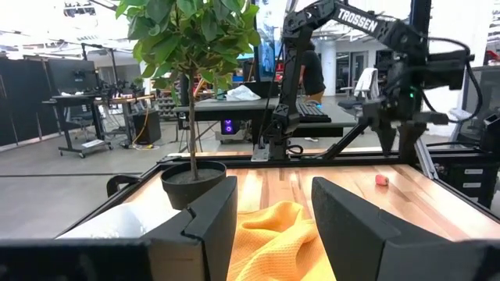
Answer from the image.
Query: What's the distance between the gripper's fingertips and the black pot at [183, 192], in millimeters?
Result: Around 376 millimeters
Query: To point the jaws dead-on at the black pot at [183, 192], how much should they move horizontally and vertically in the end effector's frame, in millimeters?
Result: Left 135 millimeters / down 183 millimeters
